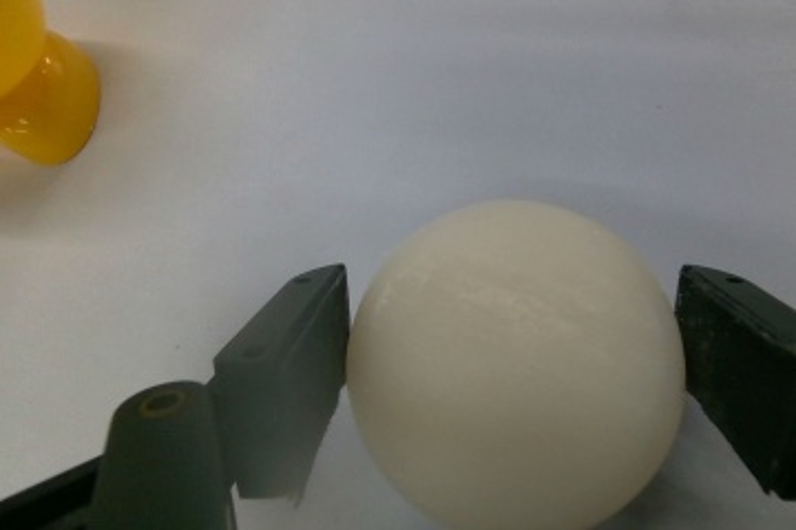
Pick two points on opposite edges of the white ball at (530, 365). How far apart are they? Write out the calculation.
Physical size ≈ 5.9 cm
Edge pixels: (348, 365), (682, 365)
Apparent size = 682 - 348 = 334 px
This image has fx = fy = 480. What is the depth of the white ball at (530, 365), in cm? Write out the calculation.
Depth = focal length · physical size / apparent size = 480 · 5.9 / 334 = 8.5 cm
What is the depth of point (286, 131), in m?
0.15
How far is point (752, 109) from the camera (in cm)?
13.3
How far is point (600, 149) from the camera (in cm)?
13.7
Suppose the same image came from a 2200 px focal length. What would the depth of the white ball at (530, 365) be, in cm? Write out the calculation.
Depth = focal length · physical size / apparent size = 2200 · 5.9 / 334 = 38.9 cm
